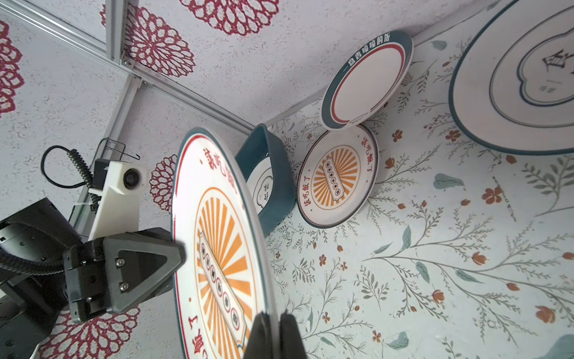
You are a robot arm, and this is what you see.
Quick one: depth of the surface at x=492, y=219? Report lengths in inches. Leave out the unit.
9.8
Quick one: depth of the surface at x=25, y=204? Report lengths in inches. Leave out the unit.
20.4
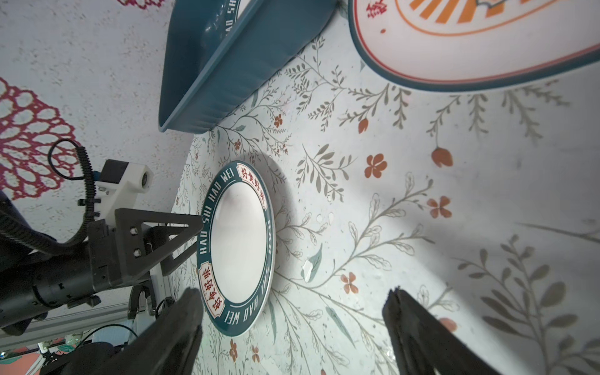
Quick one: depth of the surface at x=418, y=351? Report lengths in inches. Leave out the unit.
3.1
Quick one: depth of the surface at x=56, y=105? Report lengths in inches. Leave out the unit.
14.2
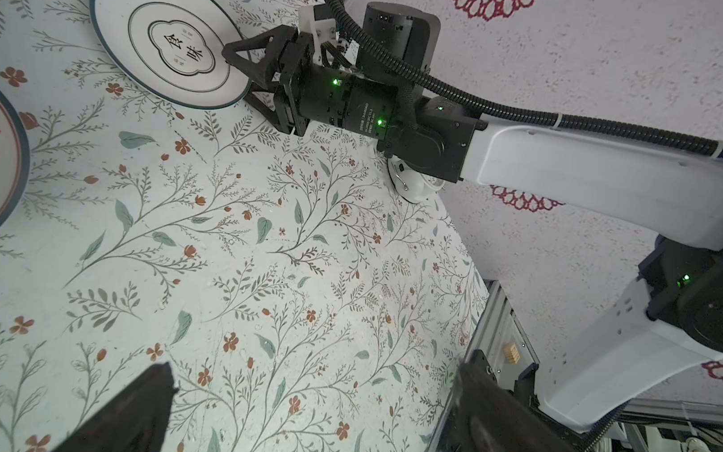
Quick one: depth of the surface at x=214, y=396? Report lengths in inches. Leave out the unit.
10.4
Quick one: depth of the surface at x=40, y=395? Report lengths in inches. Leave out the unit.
7.1
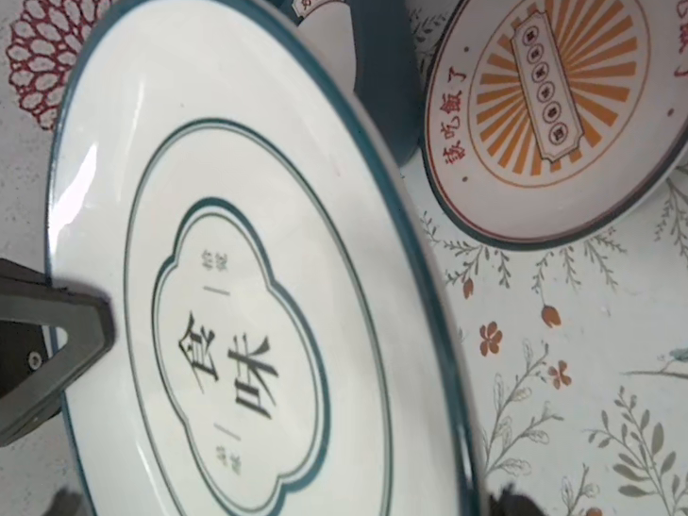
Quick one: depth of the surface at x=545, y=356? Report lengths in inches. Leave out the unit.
12.9
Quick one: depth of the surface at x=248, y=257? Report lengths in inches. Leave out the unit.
6.0
